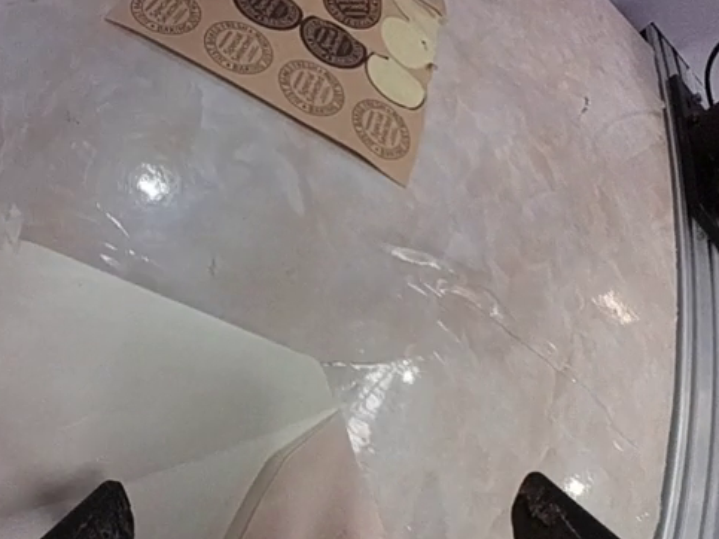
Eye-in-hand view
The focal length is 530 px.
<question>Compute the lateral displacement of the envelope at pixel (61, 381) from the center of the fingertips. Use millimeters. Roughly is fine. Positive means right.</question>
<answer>-57</answer>
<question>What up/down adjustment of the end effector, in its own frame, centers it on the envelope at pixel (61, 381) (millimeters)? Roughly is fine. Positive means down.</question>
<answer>-14</answer>
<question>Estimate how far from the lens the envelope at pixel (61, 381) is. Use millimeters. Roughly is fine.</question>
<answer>105</answer>
